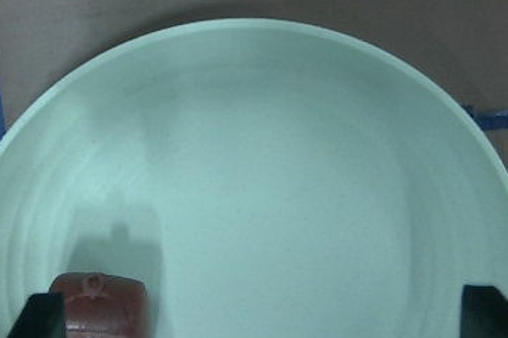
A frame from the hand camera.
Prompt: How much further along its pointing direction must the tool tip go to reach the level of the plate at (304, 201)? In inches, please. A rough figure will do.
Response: approximately 3 in

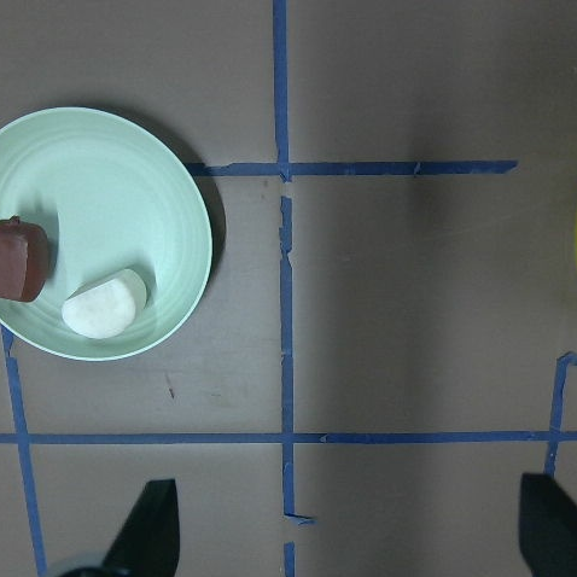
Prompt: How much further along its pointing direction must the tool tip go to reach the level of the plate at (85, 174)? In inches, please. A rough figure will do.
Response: approximately 12 in

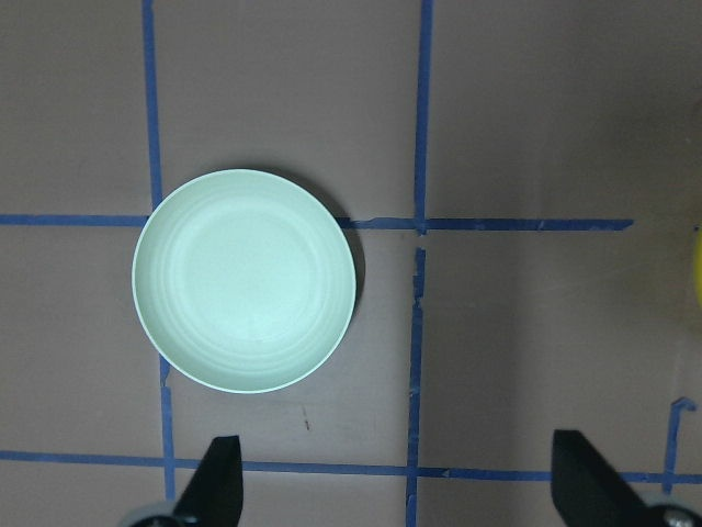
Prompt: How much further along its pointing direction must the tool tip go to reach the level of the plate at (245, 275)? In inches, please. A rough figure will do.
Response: approximately 12 in

